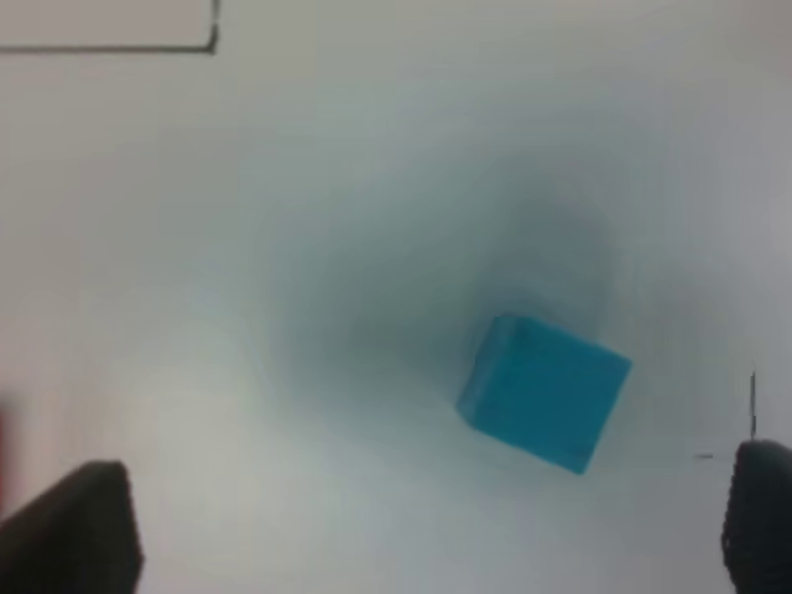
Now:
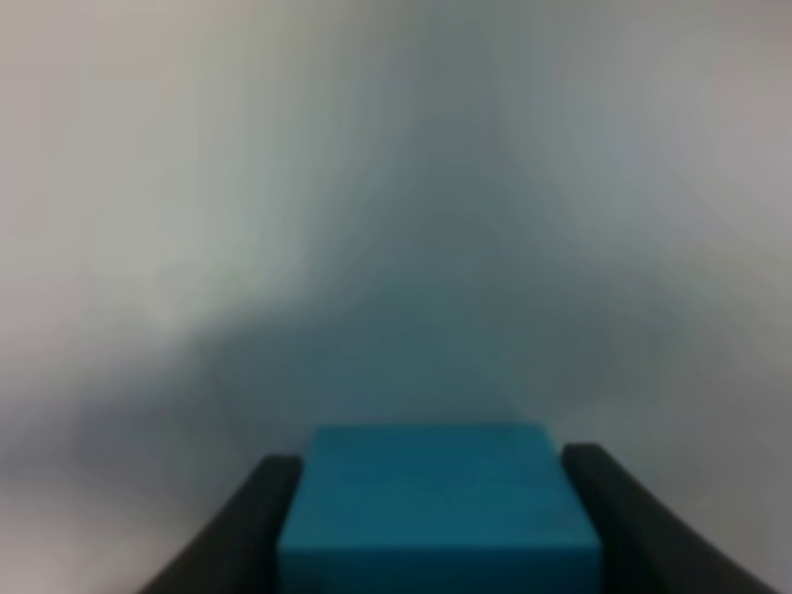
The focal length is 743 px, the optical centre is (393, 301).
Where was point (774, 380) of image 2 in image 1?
[148, 297]
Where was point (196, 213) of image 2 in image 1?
out of view
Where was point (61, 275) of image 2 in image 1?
out of view
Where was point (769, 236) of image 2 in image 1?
[146, 226]
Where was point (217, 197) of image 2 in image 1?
out of view
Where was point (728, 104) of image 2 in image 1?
[128, 164]
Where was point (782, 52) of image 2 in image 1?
[153, 144]
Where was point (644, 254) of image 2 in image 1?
[87, 227]
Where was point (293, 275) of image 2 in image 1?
out of view
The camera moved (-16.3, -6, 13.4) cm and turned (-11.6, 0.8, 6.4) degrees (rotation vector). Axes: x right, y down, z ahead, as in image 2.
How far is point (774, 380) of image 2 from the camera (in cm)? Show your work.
In image 1: (148, 297)
Lens distortion: small
With the camera's turn undone = (148, 297) rotated by (11.6, -0.8, -6.4) degrees = (124, 173)
Shift in x = 124 − 774 = -650 px
Pixels from centre = 124 − 393 = -269 px
Depth = (focal length × move right − pixels from centre × move ahead) ÷ shift = (743 × (-16.3) − (-269) × 13.4) ÷ (-650) = (-12110.9 − (-3604.6)) ÷ (-650) = -8506.3 ÷ (-650) = 13.1 cm
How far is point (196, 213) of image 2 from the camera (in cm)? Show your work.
In image 1: out of view, so can't triangulate
Estimated depth ≈ 12.3 cm
